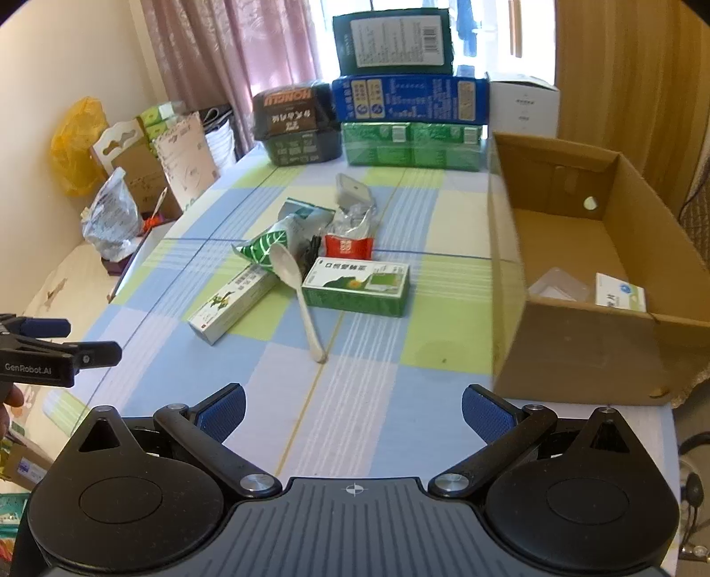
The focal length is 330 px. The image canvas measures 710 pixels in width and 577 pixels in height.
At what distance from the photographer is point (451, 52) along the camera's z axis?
403 millimetres

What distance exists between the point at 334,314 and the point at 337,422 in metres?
0.130

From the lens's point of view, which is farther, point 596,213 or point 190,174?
point 190,174

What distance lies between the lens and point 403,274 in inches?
14.19

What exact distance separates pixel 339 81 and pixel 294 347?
18.54 inches

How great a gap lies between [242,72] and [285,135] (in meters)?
1.181

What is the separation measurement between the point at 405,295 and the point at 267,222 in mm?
287

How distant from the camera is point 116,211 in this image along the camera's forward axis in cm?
98.9

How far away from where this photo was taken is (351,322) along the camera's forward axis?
1.189 ft

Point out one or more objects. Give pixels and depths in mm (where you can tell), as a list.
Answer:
- cardboard box [573, 346]: 200 mm
- clear plastic blister tray [559, 284]
- green medicine box [357, 286]: 356 mm
- small white carton [621, 295]: 290 mm

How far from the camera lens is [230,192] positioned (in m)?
0.631

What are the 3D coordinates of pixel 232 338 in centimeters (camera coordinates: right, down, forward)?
(-14.0, 3.6, 36.7)

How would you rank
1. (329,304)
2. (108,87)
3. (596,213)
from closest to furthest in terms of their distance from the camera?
(329,304) < (596,213) < (108,87)

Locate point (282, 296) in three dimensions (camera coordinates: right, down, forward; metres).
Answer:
(-0.087, -0.013, 0.404)

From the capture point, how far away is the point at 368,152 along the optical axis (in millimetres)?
587

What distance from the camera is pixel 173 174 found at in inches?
43.53

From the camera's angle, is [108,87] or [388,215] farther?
[108,87]

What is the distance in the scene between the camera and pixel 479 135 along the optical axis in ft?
1.631
